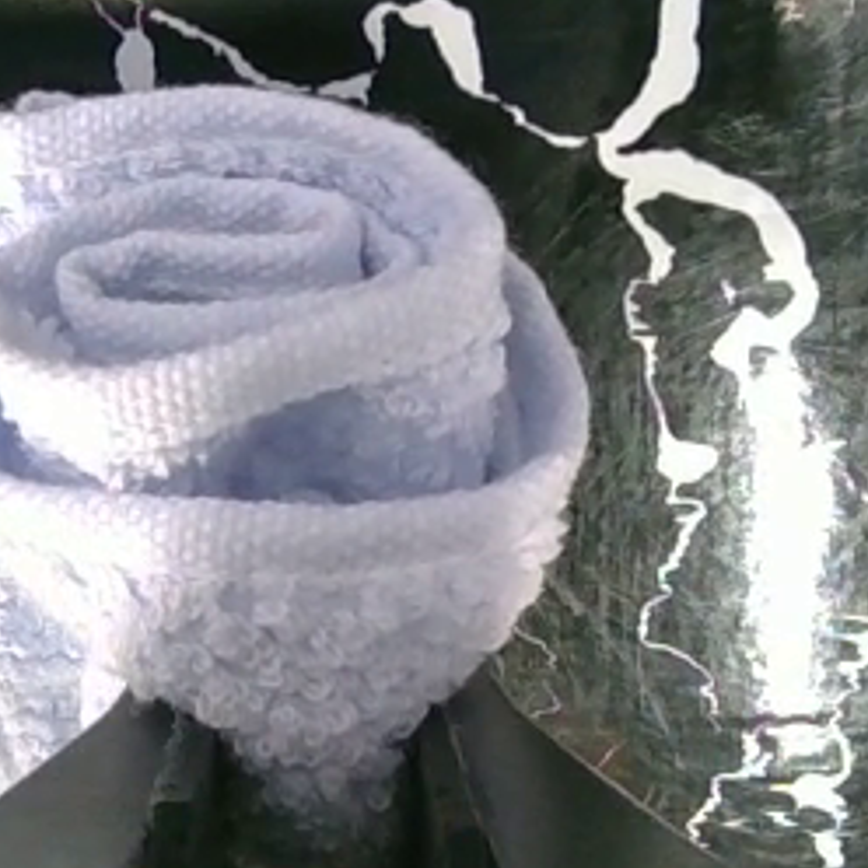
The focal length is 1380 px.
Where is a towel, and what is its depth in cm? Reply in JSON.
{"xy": [176, 393], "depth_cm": 10.2}
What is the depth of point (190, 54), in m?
0.134
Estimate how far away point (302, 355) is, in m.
0.103
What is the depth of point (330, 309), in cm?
10.4
